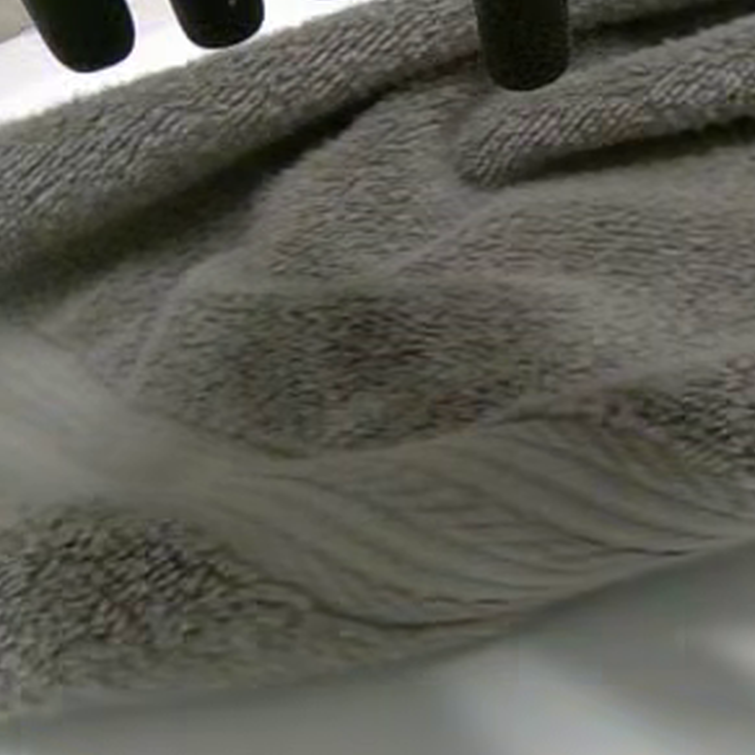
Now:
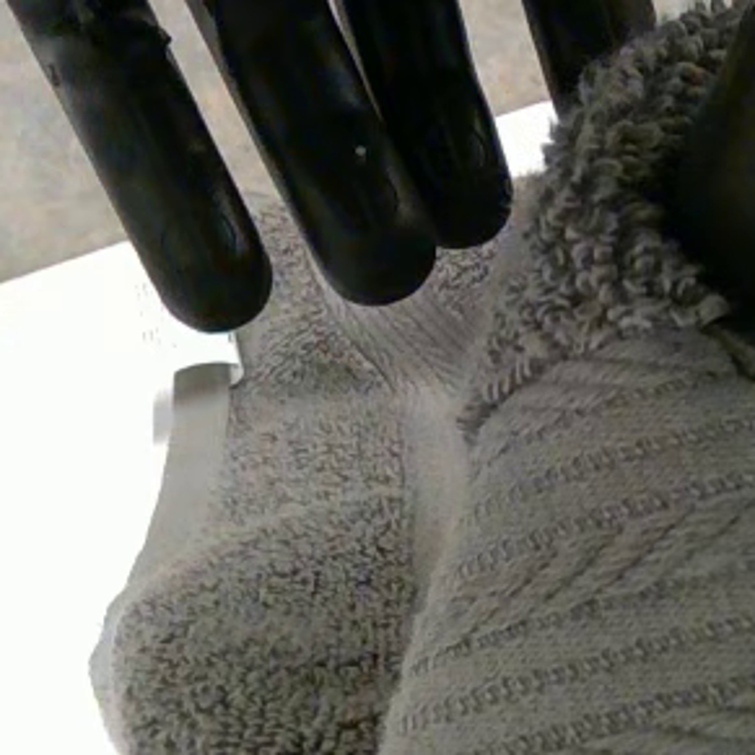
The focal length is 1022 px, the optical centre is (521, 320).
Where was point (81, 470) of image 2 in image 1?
out of view
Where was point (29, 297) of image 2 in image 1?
out of view
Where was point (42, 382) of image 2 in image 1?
out of view
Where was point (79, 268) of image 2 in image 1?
out of view
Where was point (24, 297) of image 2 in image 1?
out of view
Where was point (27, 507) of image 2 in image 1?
out of view
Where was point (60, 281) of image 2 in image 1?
out of view
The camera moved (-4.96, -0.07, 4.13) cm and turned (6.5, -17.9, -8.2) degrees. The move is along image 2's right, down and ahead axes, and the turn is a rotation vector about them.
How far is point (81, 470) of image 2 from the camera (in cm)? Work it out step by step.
Match in image 1: out of view, so can't triangulate
Estimated depth ≈ 39.2 cm
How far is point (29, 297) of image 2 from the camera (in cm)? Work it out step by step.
Match in image 1: out of view, so can't triangulate
Estimated depth ≈ 59.7 cm
